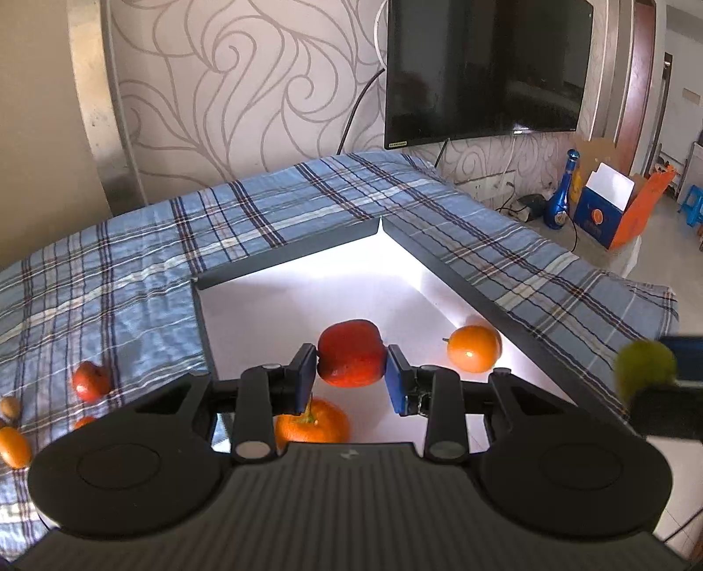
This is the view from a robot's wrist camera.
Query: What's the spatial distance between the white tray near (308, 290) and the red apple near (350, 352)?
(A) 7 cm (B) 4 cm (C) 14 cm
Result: (C) 14 cm
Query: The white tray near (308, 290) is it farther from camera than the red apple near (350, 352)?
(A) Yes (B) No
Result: (A) Yes
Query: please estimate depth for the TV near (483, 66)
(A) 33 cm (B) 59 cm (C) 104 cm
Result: (B) 59 cm
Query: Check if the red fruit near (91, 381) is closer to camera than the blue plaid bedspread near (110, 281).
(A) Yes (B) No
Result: (A) Yes
